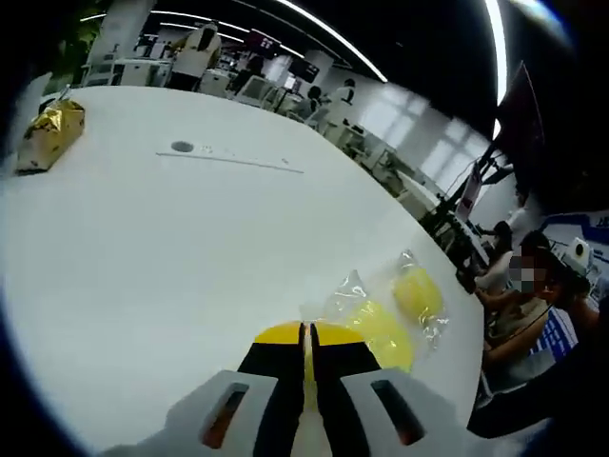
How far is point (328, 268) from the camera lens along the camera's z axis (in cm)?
23.0

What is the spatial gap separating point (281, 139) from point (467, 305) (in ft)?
2.267

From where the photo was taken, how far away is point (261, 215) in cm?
24.0

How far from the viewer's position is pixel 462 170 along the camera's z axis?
10.807 ft

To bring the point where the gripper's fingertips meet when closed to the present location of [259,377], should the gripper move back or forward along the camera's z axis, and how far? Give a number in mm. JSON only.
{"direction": "back", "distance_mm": 72}

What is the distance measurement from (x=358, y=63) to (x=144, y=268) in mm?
6450

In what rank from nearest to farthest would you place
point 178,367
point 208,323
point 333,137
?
point 178,367 < point 208,323 < point 333,137

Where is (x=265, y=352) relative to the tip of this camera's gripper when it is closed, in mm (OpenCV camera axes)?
(-15, 1, -54)

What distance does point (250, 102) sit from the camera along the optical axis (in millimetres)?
2070

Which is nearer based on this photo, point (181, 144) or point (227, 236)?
point (227, 236)

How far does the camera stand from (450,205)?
2.360 ft

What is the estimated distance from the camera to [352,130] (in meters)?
4.078

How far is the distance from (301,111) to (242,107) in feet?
7.618

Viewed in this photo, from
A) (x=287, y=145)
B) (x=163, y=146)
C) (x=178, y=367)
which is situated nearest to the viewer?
(x=178, y=367)

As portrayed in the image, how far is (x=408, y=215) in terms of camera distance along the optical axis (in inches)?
24.95

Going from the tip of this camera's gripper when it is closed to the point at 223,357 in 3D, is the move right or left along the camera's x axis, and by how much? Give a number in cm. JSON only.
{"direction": "left", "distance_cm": 5.4}

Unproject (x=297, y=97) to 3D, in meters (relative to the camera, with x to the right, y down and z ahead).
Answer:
(-0.191, -2.348, 3.068)

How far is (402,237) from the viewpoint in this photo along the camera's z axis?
17.37 inches

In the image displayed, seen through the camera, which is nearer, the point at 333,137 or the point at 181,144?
the point at 181,144

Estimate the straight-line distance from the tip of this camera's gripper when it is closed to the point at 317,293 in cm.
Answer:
7.2

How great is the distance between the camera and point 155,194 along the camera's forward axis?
0.170 meters

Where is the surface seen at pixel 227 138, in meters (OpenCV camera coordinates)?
(-0.167, -0.187, 0.367)

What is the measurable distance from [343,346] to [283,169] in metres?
0.346

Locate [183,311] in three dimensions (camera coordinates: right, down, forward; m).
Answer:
(-0.088, 0.059, 0.114)

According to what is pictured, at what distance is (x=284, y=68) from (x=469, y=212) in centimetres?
658.8

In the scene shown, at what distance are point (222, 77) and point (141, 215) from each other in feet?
9.235

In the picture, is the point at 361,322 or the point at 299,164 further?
the point at 299,164
